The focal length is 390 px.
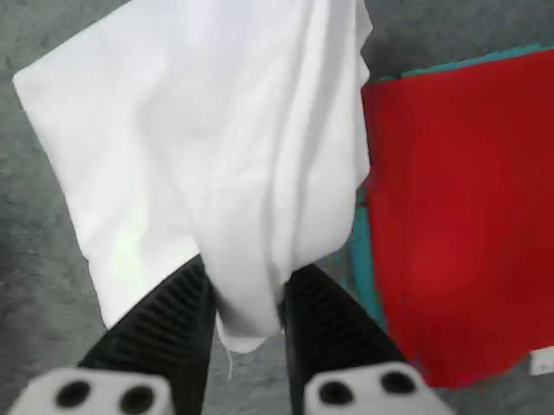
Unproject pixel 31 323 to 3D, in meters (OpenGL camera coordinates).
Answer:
(-0.143, -0.072, -0.233)

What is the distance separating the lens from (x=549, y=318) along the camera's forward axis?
7.00 inches

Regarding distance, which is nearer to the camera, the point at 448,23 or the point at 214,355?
the point at 448,23

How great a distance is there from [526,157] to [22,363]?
29.5 centimetres

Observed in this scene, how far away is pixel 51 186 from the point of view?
21.5 centimetres

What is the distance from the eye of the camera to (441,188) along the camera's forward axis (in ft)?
0.562

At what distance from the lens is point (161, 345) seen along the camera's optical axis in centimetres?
8.8

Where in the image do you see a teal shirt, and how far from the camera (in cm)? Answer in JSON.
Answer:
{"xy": [357, 258], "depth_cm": 20.8}

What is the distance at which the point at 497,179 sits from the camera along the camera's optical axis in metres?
0.170

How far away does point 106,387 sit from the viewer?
0.236ft

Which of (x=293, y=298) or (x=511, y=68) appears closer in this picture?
(x=293, y=298)

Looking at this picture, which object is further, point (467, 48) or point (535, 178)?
point (467, 48)

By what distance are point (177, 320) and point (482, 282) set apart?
142mm

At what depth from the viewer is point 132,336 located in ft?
0.292

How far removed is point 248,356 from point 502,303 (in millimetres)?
140

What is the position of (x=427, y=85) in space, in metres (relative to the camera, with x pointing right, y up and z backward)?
(0.065, 0.050, -0.167)

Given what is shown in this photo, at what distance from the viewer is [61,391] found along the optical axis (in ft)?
0.233

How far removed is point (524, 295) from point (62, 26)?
10.03 inches
